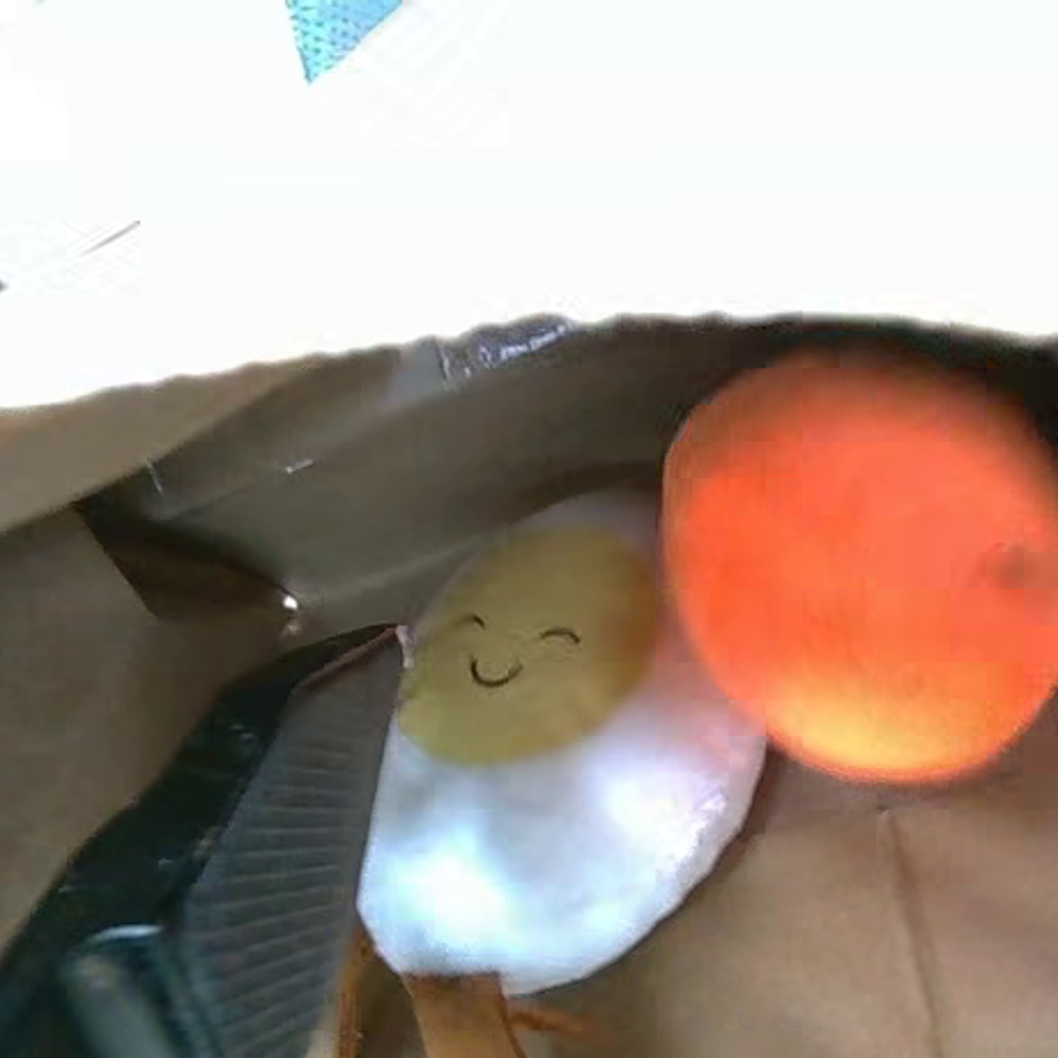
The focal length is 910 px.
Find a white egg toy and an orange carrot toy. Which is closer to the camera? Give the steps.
White egg toy: at (541, 783), depth ≈ 11.9 cm
Orange carrot toy: at (872, 566), depth ≈ 8.5 cm
Comparison: 8.5 < 11.9
Answer: orange carrot toy
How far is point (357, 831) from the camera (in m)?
0.09
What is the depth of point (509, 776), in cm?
12.0
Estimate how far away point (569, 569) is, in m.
0.14
